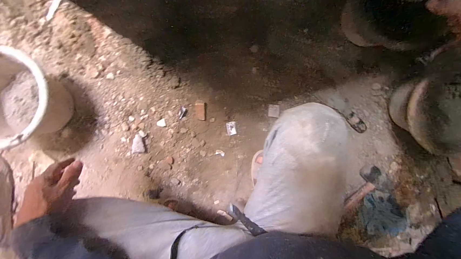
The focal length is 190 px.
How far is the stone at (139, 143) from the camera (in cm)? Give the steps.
Edges: (138, 134), (138, 153)
Real size ≈ 6.2 cm
Size in pixels = 153 - 134 = 19 px
Depth = focal length × real size / size in pixels = 190 × 6.2 / 19 = 62.0 cm
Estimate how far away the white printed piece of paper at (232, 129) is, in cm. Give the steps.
Edges: (230, 121), (232, 135)
Real size ≈ 4.5 cm
Size in pixels = √((232 - 230)² + (135 - 121)²) = 14 px
Depth = focal length × real size / size in pixels = 190 × 4.5 / 14 = 61.1 cm
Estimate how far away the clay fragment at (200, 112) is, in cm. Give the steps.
Edges: (200, 102), (200, 120)
Real size ≈ 5.9 cm
Size in pixels = 120 - 102 = 18 px
Depth = focal length × real size / size in pixels = 190 × 5.9 / 18 = 62.3 cm
